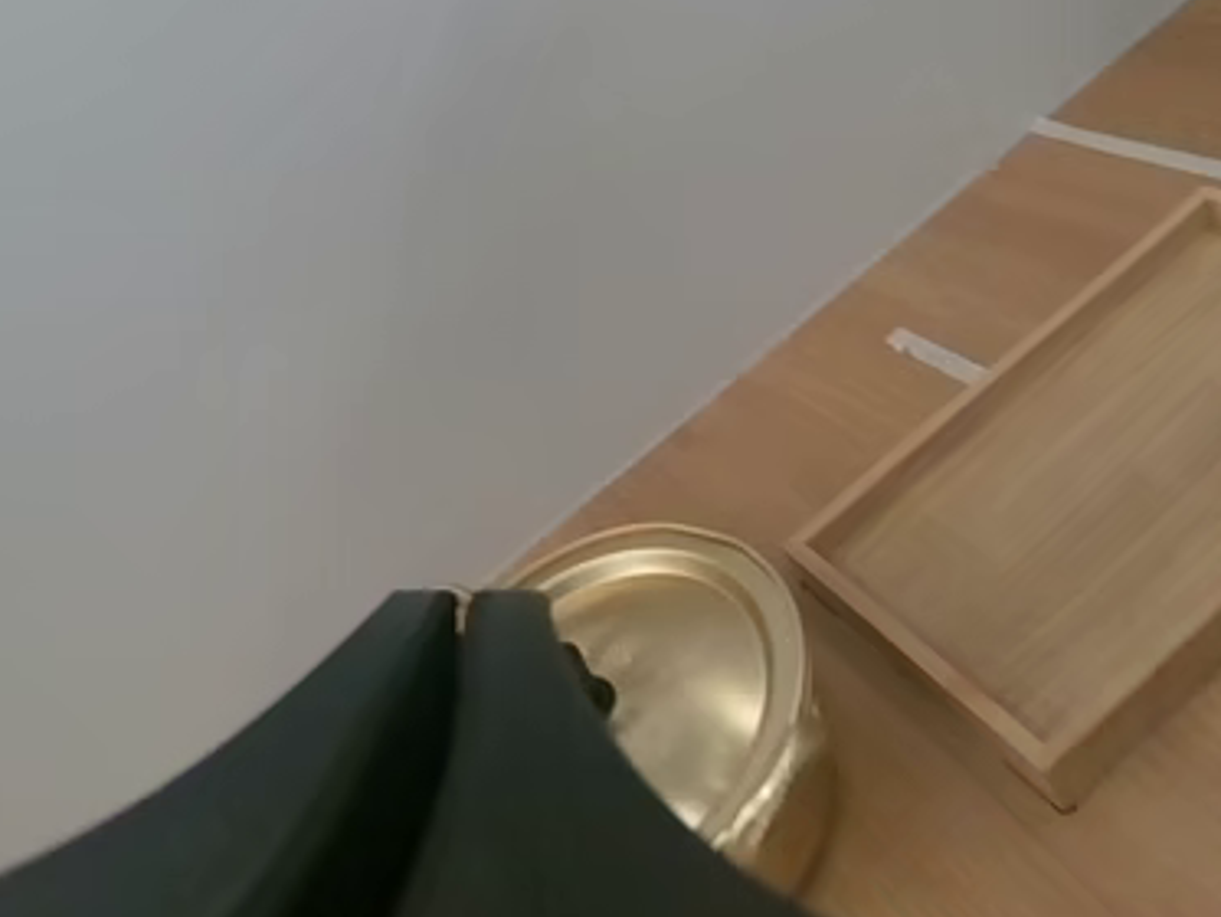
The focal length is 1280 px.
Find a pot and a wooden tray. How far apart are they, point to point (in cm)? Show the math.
Pot: at (679, 682), depth ≈ 44.6 cm
Wooden tray: at (1186, 469), depth ≈ 48.9 cm
Difference in the image plane ≈ 21.0 cm
Depth difference = 48.9 - 44.6 = 4.3 cm
Distance = sqrt(difference in the image plane^2 + depth difference^2) = sqrt(21.0^2 + 4.3^2) = 21.4 cm
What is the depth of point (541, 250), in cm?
61.5
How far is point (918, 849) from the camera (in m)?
0.435
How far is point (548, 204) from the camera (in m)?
0.608
